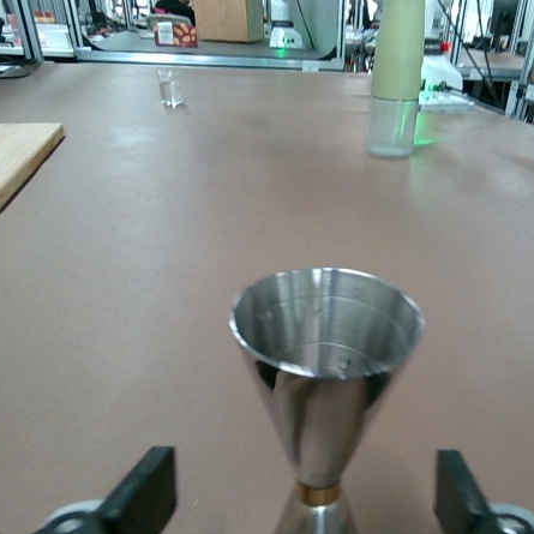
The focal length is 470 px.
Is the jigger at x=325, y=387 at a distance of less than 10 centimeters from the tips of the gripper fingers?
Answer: yes
